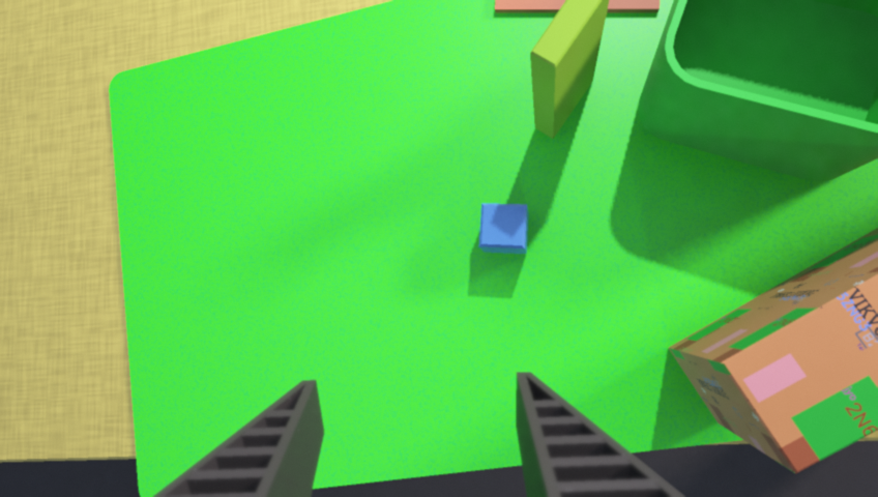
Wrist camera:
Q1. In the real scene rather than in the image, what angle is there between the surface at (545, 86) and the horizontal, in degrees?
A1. roughly 90 degrees

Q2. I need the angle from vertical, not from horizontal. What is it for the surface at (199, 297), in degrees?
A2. roughly 90 degrees

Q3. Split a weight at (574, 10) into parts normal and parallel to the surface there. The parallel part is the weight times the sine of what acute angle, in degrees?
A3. roughly 0 degrees

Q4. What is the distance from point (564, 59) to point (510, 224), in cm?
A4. roughly 8.7 cm

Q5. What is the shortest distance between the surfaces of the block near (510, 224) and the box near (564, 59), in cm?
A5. roughly 4.4 cm

